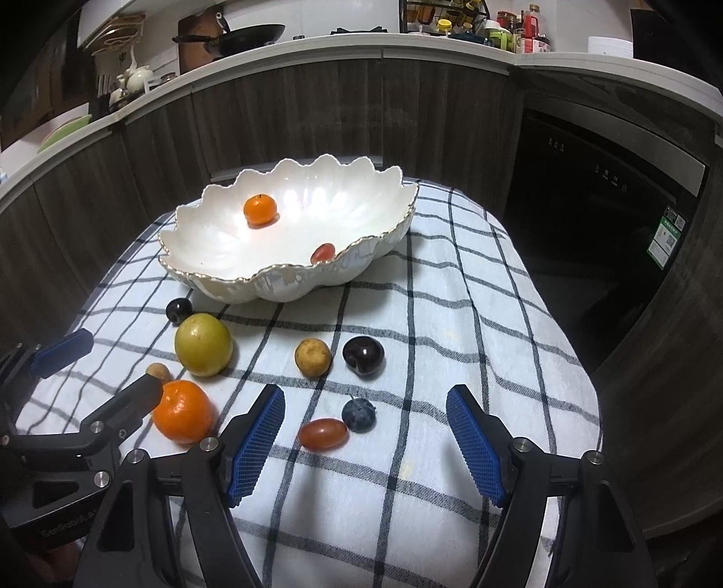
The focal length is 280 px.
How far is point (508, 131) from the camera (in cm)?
61.6
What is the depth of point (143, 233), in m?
0.362
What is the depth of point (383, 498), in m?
0.131
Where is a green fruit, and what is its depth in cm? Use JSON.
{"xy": [204, 343], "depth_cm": 17.4}
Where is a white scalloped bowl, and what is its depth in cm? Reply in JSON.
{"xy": [355, 207], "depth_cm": 34.5}
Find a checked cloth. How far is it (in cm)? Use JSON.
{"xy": [390, 509], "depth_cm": 12.6}
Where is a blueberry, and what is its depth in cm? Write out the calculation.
Location: (357, 413)
Edge pixels: (341, 415), (375, 415)
Span in pixels = 375 - 341 = 34 px
Actual span ≈ 2.1 cm
Distance = focal length · actual span / span in pixels = 280 · 2.1 / 34 = 17.3 cm
